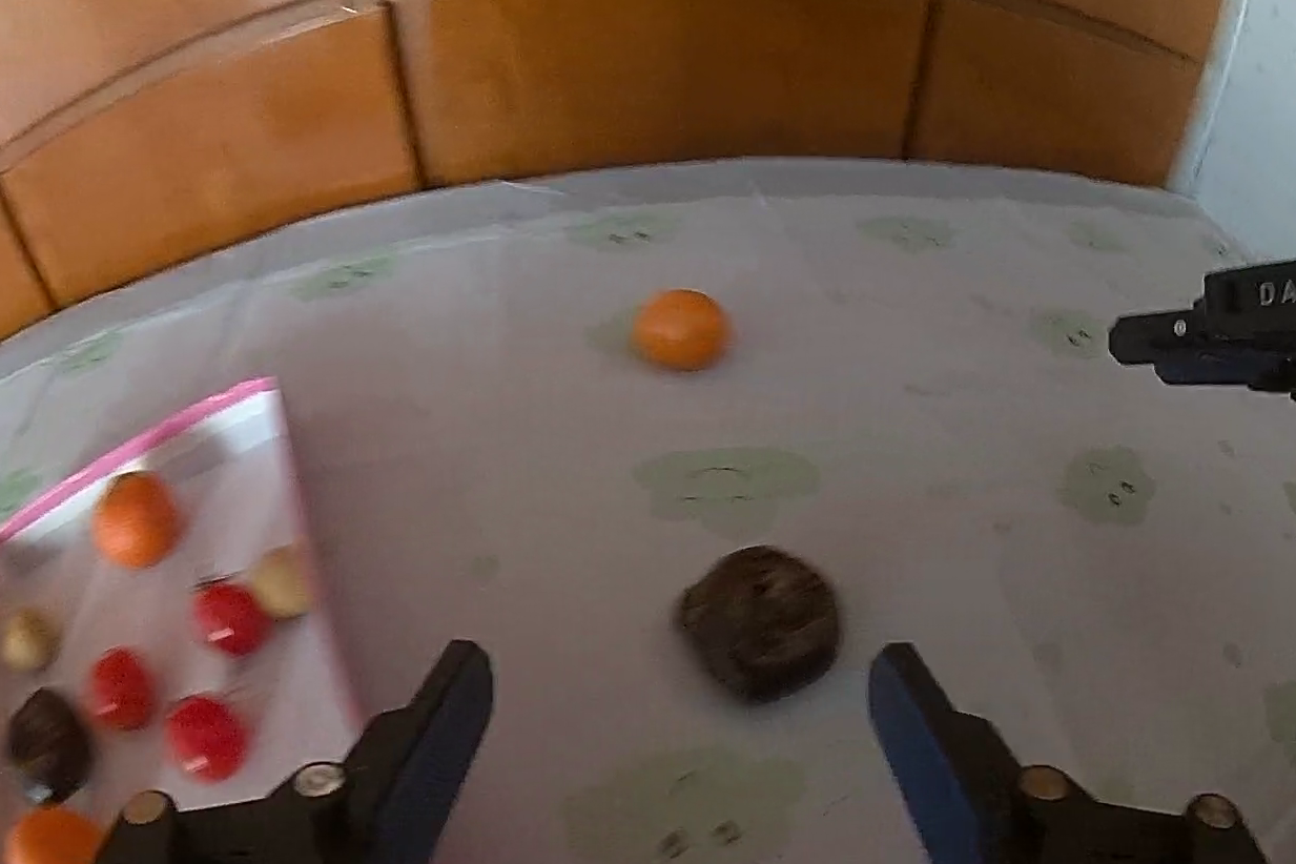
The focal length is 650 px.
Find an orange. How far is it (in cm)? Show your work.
Location: (680, 329)
Edge pixels: (637, 314), (726, 344)
Size in the image = √((726 - 637)² + (344 - 314)²) = 94 px
Actual size ≈ 4.1 cm
Distance = focal length × actual size / size in the image = 650 × 4.1 / 94 = 28.4 cm
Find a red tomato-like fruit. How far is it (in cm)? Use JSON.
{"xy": [207, 737], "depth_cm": 14.3}
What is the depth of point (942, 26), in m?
0.384
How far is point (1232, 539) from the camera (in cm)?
23.3
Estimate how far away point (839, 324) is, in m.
0.311
